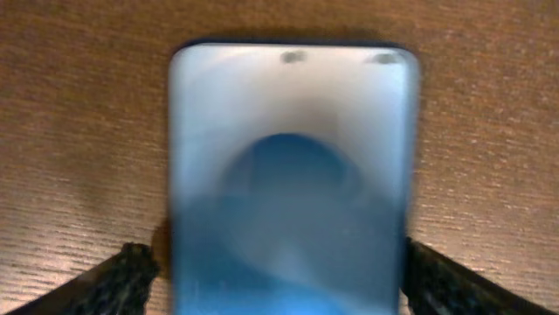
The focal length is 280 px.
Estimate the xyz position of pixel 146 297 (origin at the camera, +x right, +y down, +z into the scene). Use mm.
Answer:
(-44, 45, 91)

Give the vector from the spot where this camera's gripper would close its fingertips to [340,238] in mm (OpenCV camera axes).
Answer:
(22, -6, 4)

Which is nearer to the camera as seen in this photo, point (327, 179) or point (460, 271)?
point (460, 271)

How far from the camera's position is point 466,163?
0.346 feet

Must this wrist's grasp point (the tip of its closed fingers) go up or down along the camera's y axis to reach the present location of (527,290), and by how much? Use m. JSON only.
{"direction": "down", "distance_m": 0.018}

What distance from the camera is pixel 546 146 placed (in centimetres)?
10.6

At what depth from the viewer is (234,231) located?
99mm

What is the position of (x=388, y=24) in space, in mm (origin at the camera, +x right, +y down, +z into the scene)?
(38, -47, 100)

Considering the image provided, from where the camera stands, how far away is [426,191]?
0.106 m

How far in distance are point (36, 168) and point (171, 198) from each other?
0.048 m

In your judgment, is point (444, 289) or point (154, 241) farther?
point (154, 241)

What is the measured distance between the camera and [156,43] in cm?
9.8

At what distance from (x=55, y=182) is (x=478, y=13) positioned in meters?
0.164

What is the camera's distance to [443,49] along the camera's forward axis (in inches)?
4.00

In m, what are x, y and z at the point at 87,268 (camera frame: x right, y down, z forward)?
(-0.072, 0.041, 0.105)

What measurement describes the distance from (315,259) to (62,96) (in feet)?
0.347

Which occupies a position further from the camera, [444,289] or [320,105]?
[320,105]

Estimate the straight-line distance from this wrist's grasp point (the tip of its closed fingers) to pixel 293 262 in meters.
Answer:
0.007

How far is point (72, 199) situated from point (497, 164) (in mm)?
158

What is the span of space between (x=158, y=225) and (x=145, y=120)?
0.038 metres

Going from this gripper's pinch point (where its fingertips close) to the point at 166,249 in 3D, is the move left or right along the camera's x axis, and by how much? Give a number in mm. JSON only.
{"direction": "left", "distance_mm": 41}

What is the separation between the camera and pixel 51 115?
0.324 feet

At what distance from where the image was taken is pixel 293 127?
97 millimetres

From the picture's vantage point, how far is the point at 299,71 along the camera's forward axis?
9.6cm

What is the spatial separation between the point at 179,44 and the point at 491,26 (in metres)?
0.112
